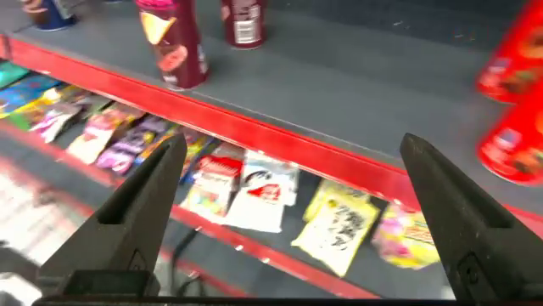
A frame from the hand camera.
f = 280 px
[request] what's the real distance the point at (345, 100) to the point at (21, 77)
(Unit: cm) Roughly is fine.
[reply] The distance separating the point at (345, 100) and the point at (21, 77) is roughly 129 cm.
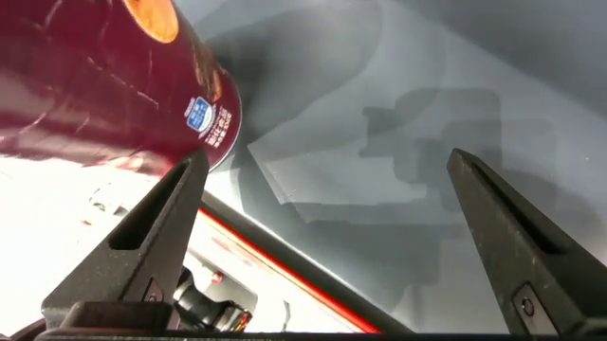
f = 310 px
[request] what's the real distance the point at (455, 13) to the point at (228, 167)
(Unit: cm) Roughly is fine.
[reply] The distance separating the point at (455, 13) and the point at (228, 167) is roughly 14 cm.
